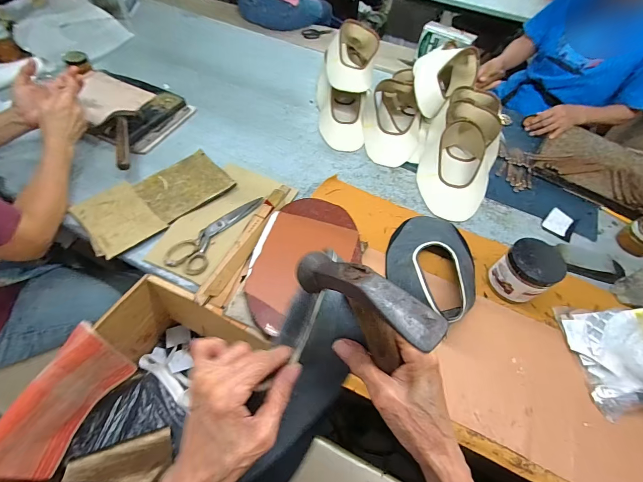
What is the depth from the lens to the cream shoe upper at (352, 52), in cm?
85.6
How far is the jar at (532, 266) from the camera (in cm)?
57.1
